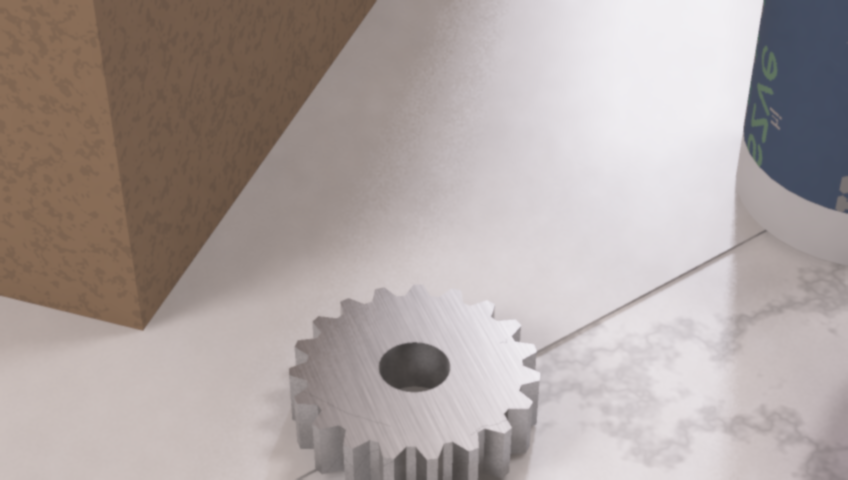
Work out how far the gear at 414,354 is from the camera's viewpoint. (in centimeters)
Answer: 34 cm
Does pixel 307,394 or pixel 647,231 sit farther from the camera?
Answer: Pixel 647,231
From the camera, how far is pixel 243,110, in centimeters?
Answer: 39 cm
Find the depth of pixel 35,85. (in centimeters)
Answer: 32 cm
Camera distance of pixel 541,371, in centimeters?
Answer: 35 cm
